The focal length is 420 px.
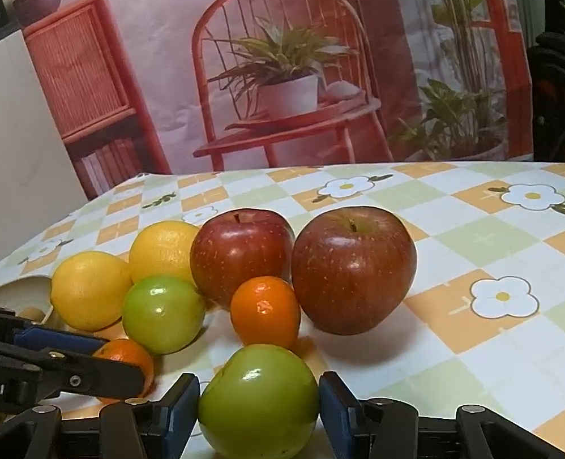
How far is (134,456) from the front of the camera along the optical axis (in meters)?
0.07

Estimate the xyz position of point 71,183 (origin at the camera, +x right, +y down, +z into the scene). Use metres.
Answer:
(-0.641, -0.156, 1.180)

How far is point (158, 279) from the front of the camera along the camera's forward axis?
237 millimetres

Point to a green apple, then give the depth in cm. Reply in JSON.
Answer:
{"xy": [259, 406], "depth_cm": 11.7}

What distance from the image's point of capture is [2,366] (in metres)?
0.12

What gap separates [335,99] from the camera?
974 millimetres

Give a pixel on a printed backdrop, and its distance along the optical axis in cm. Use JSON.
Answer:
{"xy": [278, 29], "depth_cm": 88.6}

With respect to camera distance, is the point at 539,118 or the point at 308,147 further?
the point at 539,118

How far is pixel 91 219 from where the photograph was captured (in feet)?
1.85

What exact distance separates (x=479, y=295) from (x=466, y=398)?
7.4 cm

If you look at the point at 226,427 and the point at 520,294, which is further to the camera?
the point at 520,294

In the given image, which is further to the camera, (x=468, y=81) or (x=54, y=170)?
(x=54, y=170)

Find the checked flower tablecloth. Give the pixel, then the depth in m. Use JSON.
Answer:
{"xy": [561, 284], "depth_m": 0.200}

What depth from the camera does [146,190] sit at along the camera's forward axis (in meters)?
0.62

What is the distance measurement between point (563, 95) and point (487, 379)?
121.2 cm

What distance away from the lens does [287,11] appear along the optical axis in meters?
0.87

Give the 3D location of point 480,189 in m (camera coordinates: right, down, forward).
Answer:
(0.172, -0.038, 0.338)

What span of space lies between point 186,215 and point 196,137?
0.53m

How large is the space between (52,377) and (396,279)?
6.29 inches

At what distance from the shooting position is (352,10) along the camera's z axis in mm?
899
